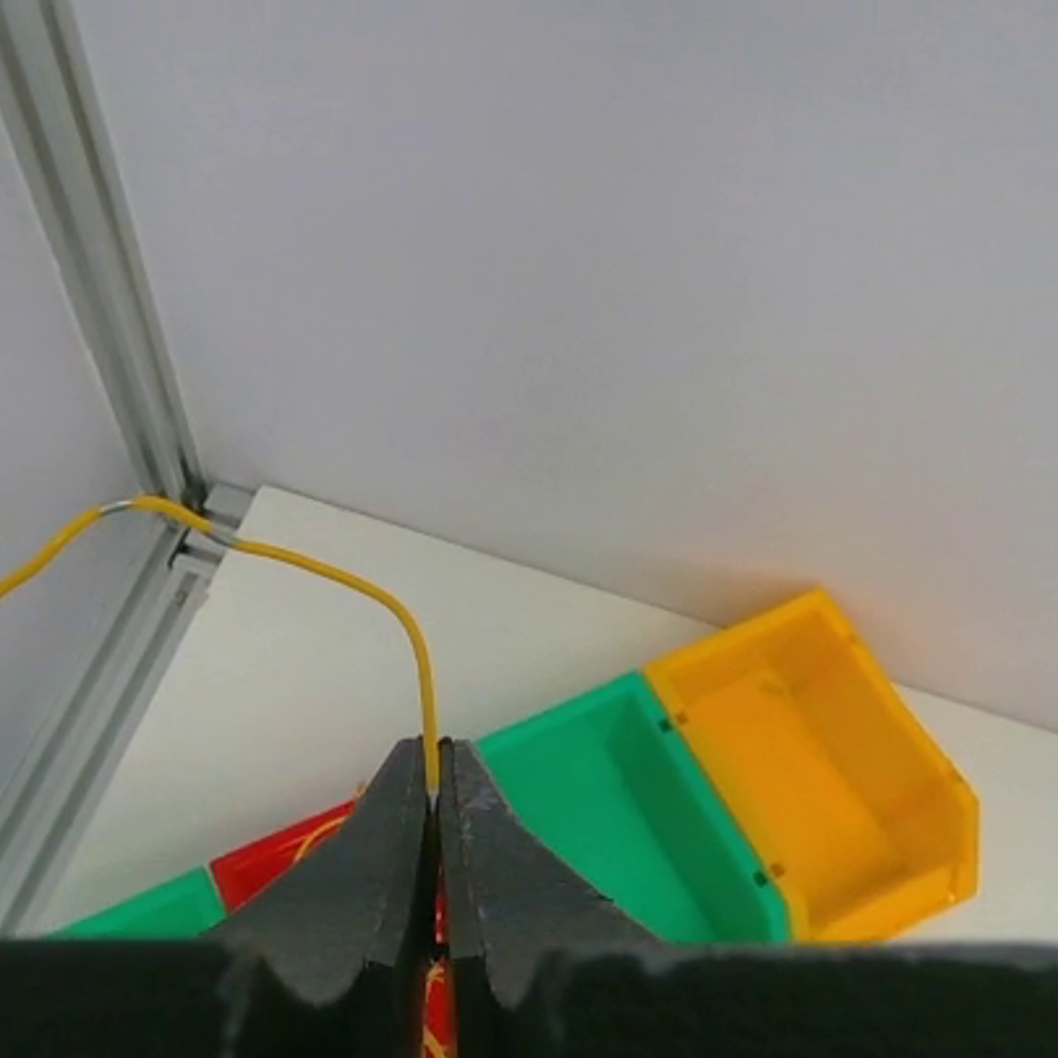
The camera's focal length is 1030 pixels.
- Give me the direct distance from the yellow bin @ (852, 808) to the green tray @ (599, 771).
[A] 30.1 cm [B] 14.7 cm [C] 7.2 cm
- [B] 14.7 cm
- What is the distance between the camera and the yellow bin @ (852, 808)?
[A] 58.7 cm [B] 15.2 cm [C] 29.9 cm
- [A] 58.7 cm
